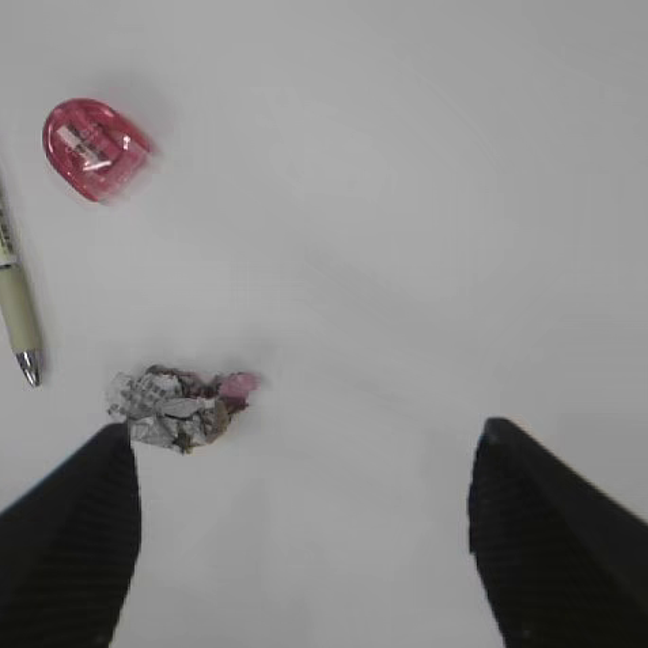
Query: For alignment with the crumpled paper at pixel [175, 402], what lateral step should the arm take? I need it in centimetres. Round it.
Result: Approximately 5 cm to the left.
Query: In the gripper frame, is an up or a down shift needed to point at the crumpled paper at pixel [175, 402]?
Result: Shift down.
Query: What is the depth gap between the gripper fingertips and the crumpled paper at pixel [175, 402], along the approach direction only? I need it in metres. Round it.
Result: About 0.14 m.
